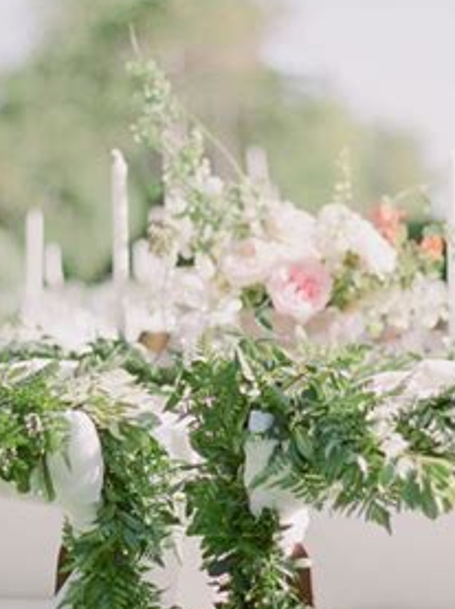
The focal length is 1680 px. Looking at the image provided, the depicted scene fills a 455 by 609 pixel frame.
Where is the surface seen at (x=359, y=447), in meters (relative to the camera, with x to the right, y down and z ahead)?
(0.17, 0.18, 2.12)

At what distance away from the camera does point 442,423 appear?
216cm

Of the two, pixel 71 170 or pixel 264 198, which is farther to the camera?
pixel 71 170

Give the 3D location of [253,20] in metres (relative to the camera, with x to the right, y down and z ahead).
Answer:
(0.36, -3.90, 23.21)

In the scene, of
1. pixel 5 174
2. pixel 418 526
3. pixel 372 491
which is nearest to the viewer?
pixel 372 491

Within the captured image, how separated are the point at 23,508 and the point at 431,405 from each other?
0.86 meters

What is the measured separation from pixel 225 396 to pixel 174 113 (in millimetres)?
979

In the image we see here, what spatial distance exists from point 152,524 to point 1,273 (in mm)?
15704

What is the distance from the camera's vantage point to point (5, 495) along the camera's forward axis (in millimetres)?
2355

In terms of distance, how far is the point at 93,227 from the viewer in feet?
67.7

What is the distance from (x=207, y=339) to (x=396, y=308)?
67 centimetres

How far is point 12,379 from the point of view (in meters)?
2.32

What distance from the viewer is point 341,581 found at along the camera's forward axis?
2.68m

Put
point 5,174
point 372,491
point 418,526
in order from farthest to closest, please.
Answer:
1. point 5,174
2. point 418,526
3. point 372,491

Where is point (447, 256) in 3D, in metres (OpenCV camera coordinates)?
(0.40, -0.09, 3.11)

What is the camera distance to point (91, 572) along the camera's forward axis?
7.44ft

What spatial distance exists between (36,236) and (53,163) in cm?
1659

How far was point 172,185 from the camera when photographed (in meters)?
2.99

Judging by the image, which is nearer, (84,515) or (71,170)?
(84,515)

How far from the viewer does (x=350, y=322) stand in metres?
2.89

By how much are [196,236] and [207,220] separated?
4cm

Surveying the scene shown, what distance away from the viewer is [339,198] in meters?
3.10
